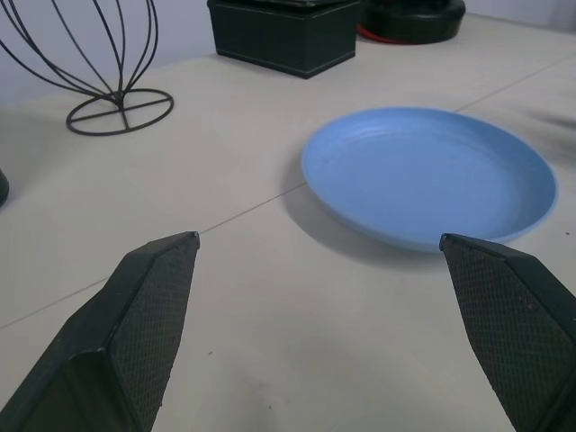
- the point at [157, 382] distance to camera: 2.8 in
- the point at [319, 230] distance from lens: 10.3 in
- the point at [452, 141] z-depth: 13.2 in
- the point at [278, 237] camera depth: 10.2 in
